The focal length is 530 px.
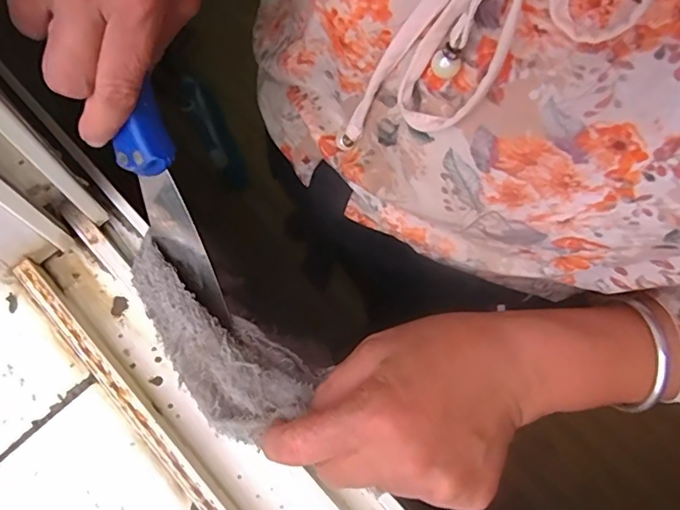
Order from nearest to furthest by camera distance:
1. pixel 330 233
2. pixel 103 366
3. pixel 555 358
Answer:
1. pixel 555 358
2. pixel 103 366
3. pixel 330 233

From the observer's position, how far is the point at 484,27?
198mm

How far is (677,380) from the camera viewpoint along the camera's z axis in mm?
275

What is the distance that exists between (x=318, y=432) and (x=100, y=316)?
0.573 feet

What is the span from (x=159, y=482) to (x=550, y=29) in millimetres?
298

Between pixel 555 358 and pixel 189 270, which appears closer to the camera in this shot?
pixel 555 358

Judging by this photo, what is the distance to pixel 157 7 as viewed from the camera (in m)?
0.220

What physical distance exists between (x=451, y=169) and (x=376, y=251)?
153mm

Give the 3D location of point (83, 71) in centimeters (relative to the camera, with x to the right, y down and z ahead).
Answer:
(-11.1, -8.0, 22.9)

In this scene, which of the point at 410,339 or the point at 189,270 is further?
the point at 189,270

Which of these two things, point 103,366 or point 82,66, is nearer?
point 82,66

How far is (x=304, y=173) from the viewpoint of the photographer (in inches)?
14.70

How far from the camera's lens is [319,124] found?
310mm

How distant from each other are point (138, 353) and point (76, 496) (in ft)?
0.277

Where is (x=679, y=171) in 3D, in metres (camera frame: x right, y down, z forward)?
(0.120, -0.030, 0.186)

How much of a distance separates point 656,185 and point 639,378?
0.126 meters

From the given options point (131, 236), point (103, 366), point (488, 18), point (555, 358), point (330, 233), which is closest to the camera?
point (488, 18)

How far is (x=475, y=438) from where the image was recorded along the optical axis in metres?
0.244

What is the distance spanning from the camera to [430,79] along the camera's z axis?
0.719ft

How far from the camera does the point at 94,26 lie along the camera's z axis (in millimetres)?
217

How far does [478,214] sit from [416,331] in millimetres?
66

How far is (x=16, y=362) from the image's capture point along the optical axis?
0.322m

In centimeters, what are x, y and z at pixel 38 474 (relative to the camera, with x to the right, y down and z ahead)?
(-17.3, 12.6, 30.3)
